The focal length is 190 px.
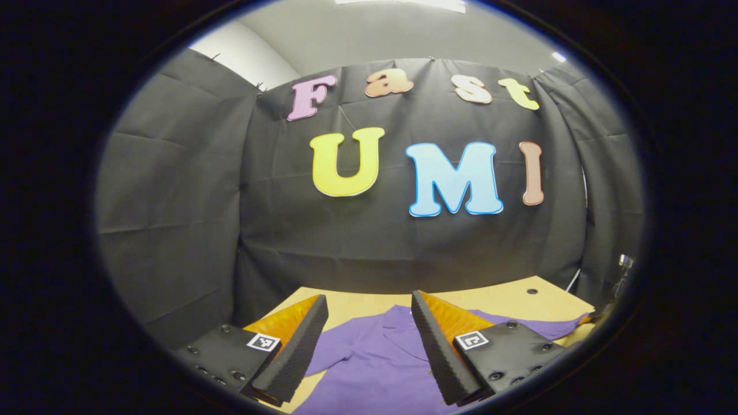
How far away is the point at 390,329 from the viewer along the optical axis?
439mm

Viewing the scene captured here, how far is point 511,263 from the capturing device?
0.639 meters

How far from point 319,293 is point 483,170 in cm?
92.9

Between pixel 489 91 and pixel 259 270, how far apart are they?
1705mm

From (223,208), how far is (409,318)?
3.623 ft

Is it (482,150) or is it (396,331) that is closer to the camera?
(396,331)

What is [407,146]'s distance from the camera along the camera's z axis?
2.382 feet

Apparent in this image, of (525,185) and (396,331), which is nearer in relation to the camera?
(396,331)

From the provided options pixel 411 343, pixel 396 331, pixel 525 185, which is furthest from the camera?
pixel 525 185

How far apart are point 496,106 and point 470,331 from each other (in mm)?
1043

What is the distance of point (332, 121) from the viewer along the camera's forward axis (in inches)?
33.64

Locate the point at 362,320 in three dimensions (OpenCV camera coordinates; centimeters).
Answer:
(-1.9, 40.3, 50.4)

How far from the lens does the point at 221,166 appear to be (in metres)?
0.799

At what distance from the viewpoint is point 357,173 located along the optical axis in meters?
0.787

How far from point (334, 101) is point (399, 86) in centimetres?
38.3

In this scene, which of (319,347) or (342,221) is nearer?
(319,347)

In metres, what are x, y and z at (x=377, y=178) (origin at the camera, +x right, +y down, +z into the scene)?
(0.038, -0.153, 0.755)

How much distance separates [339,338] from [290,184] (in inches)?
30.93

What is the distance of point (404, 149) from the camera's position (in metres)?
0.730

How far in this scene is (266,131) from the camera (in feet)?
3.119

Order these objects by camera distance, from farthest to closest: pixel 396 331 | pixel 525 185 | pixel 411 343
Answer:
pixel 525 185, pixel 396 331, pixel 411 343

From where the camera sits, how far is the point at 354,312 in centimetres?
58.4

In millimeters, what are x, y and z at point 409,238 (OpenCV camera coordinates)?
(162, 125, 712)
